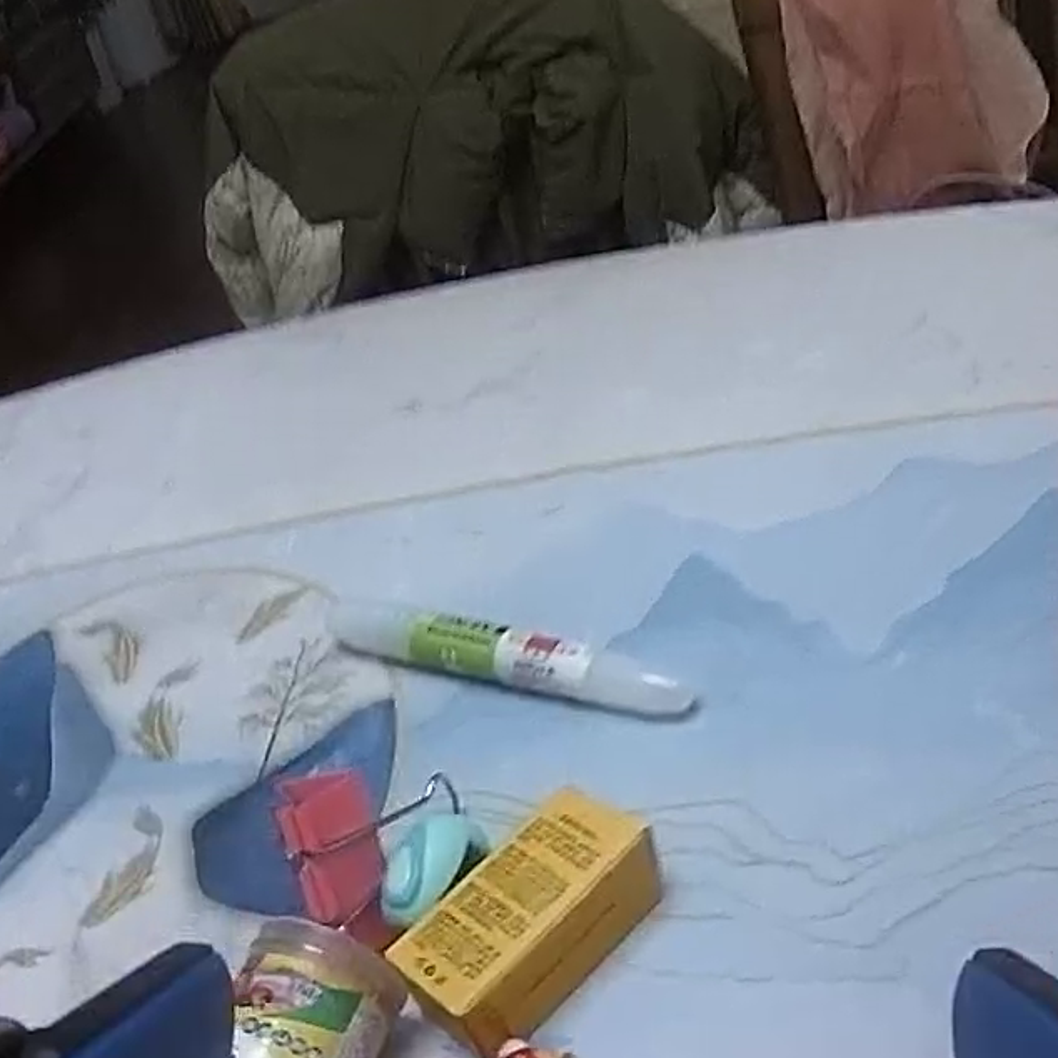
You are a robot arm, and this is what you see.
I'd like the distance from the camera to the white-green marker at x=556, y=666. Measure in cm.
~40.6 cm
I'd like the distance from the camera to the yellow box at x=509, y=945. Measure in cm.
~31.6 cm
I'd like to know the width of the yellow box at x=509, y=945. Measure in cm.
~4.2 cm
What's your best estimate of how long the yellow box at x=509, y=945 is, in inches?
~3.0 in
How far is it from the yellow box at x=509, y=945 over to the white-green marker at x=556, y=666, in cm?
~11.6 cm
